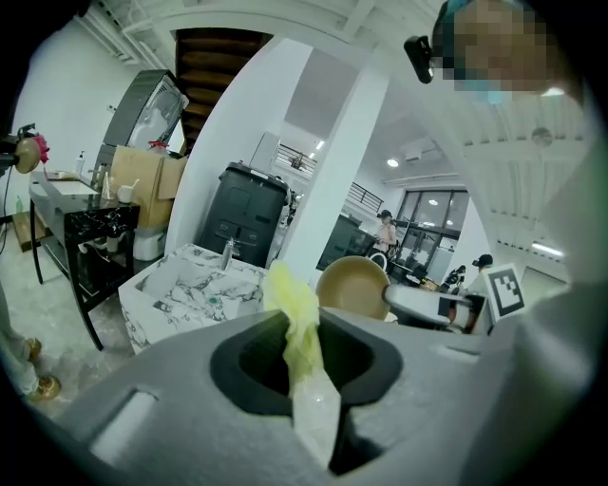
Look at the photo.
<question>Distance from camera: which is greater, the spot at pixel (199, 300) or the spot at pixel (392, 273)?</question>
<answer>the spot at pixel (392, 273)</answer>
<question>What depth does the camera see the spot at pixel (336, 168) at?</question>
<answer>2.5 ft</answer>
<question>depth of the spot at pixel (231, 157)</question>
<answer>4.1 ft</answer>
